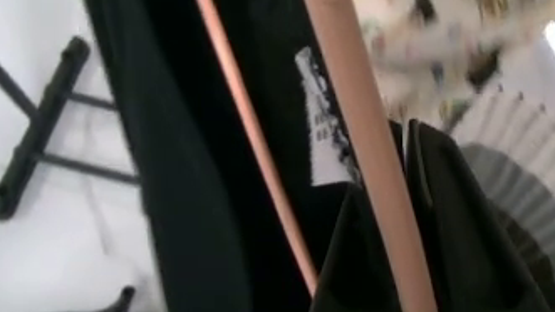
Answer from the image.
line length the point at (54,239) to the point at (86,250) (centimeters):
6.4
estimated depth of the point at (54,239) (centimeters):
110.0
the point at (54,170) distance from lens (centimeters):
114.3
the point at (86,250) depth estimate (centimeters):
109.6
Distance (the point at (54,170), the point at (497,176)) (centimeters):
86.4
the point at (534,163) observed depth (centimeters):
83.9
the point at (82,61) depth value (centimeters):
121.6
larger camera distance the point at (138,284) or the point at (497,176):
point at (138,284)
